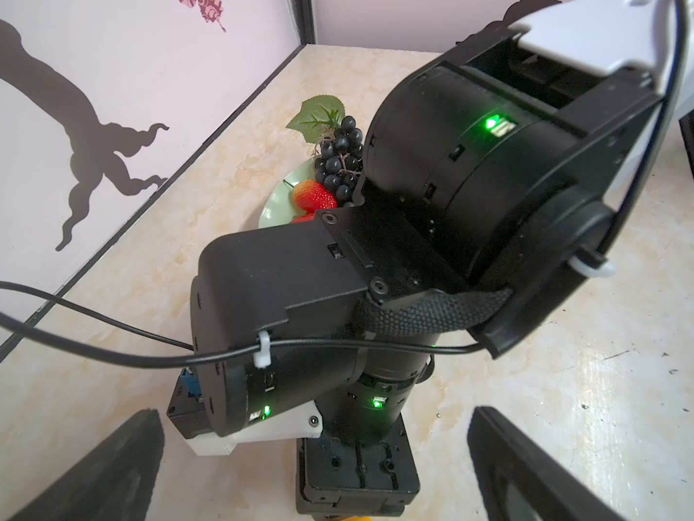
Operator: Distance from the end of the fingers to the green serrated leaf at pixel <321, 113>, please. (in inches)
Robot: 15.0
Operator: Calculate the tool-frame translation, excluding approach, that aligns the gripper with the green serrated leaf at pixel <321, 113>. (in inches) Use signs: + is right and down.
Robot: (0.7, -1.6)
